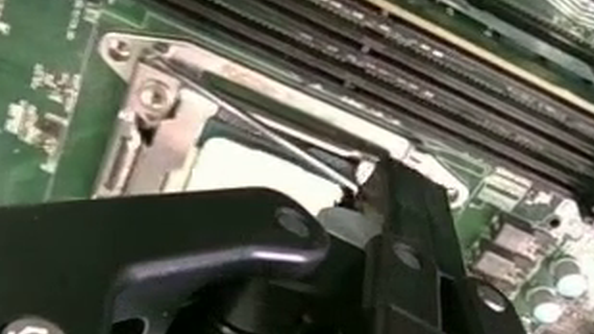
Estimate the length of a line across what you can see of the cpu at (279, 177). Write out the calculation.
Real size ≈ 3.9 cm
Edge pixels: (194, 161), (341, 190)
Apparent size = √((341 - 194)² + (190 - 161)²) = 150 px
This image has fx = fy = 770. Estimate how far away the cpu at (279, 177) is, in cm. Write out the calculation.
Depth = focal length × real size / apparent size = 770 × 3.9 / 150 = 20.0 cm
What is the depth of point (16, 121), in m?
0.202
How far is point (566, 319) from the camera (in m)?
0.239
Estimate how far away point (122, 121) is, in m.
0.194
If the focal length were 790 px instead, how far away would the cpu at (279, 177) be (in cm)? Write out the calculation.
Depth = focal length × real size / apparent size = 790 × 3.9 / 150 = 20.5 cm
